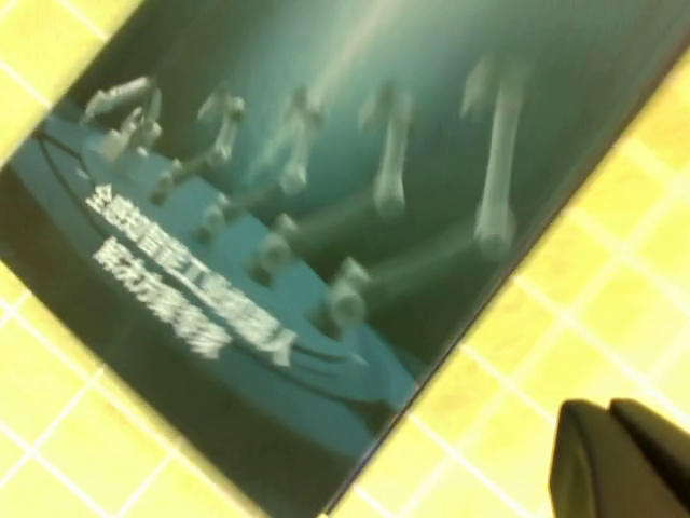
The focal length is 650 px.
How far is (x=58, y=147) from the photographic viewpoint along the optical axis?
289 mm

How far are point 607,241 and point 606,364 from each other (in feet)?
0.182

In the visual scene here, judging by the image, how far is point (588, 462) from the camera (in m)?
0.095

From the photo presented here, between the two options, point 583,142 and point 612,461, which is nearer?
point 612,461

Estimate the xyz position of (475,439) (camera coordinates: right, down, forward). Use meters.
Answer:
(0.059, 0.074, 0.292)

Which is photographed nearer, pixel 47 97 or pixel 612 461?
pixel 612 461

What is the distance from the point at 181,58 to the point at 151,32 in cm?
1.9

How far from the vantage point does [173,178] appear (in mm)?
286

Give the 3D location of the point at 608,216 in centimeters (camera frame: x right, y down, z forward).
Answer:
(12.1, -2.6, 29.9)

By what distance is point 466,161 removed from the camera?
288 mm

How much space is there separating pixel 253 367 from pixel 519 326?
120 millimetres

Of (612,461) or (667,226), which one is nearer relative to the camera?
(612,461)

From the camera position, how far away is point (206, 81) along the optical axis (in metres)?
0.288

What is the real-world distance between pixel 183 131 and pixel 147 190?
0.100ft

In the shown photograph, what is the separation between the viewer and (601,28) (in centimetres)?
29.1

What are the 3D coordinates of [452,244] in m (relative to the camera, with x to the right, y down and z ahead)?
(0.048, -0.013, 0.286)

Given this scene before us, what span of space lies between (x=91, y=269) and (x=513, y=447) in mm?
201

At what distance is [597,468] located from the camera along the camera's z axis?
0.091 m

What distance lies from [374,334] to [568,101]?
133 mm

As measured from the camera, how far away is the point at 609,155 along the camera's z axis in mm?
300

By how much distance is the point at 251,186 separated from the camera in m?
0.285
